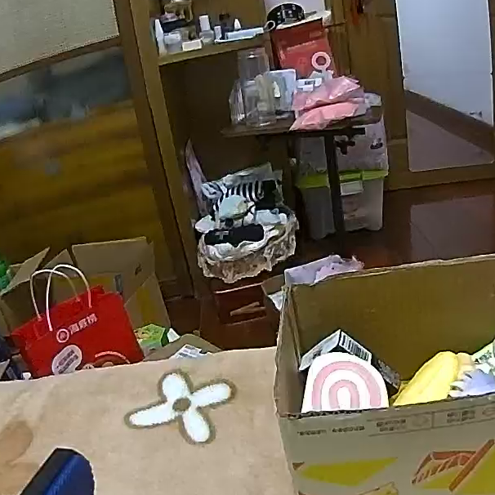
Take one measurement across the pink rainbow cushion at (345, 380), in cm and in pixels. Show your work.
True span ≈ 4.9 cm
Endpoints: (306, 384), (383, 378)
Span in pixels = √((383 − 306)² + (384 − 378)²) = 77 px
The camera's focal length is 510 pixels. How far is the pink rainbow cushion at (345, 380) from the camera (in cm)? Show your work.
Distance = focal length × true span / span in pixels = 510 × 4.9 / 77 = 32.5 cm
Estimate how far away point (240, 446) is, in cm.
38.5
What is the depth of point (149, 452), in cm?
39.2
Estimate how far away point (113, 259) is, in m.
1.205
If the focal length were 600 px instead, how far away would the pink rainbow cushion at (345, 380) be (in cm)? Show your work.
Distance = focal length × true span / span in pixels = 600 × 4.9 / 77 = 38.2 cm
